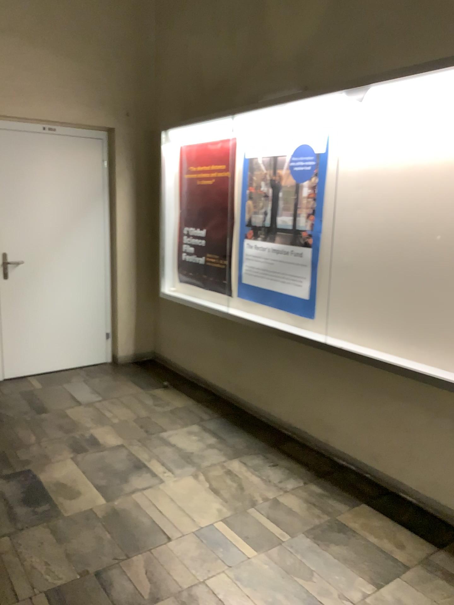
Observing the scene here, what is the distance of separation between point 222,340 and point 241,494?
150cm

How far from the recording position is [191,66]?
13.6 feet

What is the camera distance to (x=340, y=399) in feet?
10.1

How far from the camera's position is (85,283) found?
477 cm

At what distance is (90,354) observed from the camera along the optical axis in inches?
193

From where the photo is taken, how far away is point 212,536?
2.41 metres

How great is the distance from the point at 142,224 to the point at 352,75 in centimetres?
256

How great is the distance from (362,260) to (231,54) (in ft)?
6.30

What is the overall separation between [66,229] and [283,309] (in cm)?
227

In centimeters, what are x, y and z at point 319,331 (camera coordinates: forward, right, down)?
(313, 57, 22)

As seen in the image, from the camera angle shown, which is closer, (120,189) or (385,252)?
(385,252)

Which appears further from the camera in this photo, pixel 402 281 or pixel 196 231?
pixel 196 231

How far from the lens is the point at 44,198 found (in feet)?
14.5

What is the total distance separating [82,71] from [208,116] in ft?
4.03

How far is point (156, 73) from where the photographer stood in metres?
4.60

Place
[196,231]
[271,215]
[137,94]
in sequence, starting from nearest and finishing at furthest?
1. [271,215]
2. [196,231]
3. [137,94]

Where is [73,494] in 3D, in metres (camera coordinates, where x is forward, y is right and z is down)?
(2.74, -0.82, 1.07)

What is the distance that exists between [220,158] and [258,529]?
102 inches

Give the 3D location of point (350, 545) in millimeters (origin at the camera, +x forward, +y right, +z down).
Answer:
(2365, 577, 1164)

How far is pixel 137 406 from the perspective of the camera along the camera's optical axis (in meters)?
3.94

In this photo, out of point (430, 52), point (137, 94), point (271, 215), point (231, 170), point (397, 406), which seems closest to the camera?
point (430, 52)

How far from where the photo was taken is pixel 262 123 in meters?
3.34
